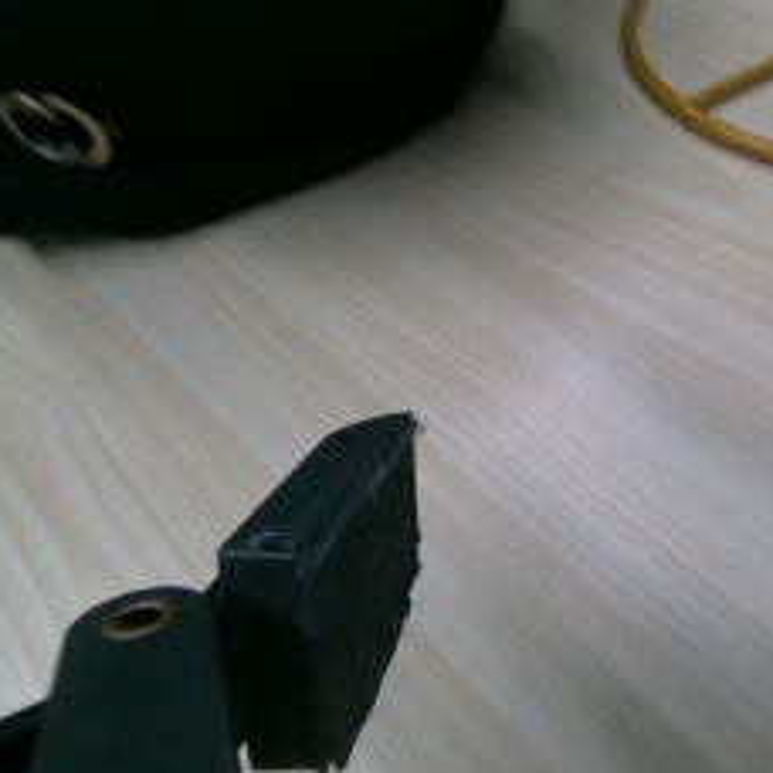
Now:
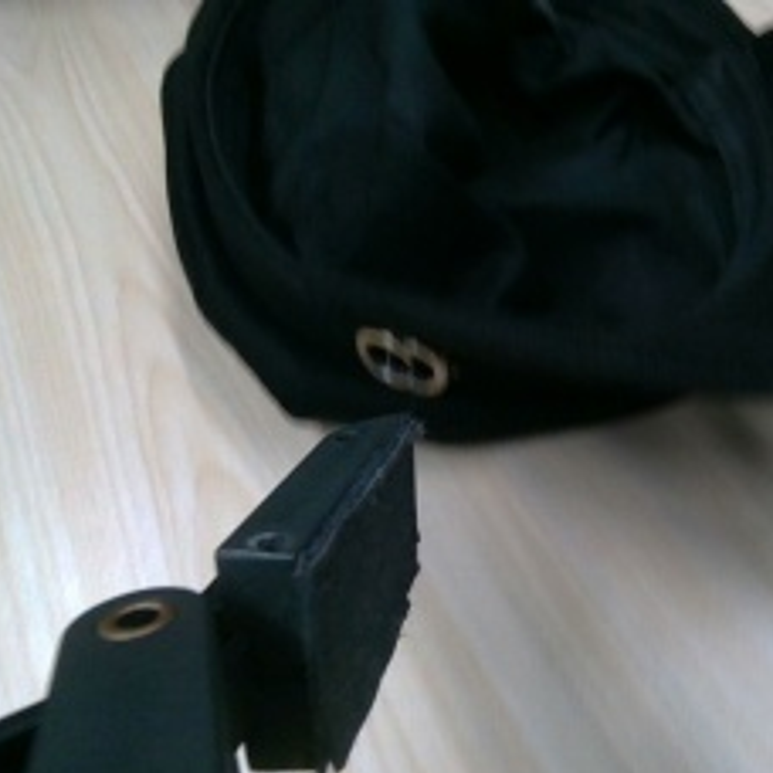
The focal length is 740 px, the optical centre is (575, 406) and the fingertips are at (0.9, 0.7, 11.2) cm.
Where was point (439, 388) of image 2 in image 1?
[105, 153]
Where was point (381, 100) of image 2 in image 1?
out of view
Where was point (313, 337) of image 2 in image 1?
out of view
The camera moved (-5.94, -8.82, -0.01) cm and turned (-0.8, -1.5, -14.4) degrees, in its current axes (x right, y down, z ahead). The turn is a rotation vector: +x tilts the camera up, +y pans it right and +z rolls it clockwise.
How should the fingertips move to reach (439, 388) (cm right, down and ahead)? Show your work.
In image 1: (105, 153)
Lens distortion: small
Corrected for the turn = (105, 153) rotated by (0.8, 1.5, 14.4) degrees = (207, 40)
Parallax in y = 40 - 388 = -348 px
Pixels from centre = 40 - 406 = -366 px
Depth = (focal length × move down - pixels from centre × move ahead) / parallax = (740 × (-8.82) - (-366) × (-0.01)) / (-348) = (-6526.8 - 3.66) / (-348) = -6530.46 / (-348) = 18.8 cm
Right of the camera = (x - centre x) × depth / focal length = (439 - 575) × 18.8 / 740 = -3.5 cm
Down from the camera = (y - centre y) × depth / focal length = (388 - 406) × 18.8 / 740 = -0.5 cm
From the fingertips = (right, down, depth) - fingertips = (-3.5, -0.5, 18.8) - (0.9, 0.7, 11.2) = (-4.4, -1.2, 7.6) cm
Between the fingers? no
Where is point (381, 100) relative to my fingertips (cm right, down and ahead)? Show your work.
In image 1: out of view, so can't triangulate
Depth by eye ≈ 21.1 cm
Right of the camera = (x - centre x) × depth / focal length = (381 - 575) × 21.1 / 740 = -5.5 cm
Down from the camera = (y - centre y) × depth / focal length = (100 - 406) × 21.1 / 740 = -8.7 cm
From the fingertips = (right, down, depth) - fingertips = (-5.5, -8.7, 21.1) - (0.9, 0.7, 11.2) = (-6.4, -9.4, 9.9) cm
Between the fingers? no
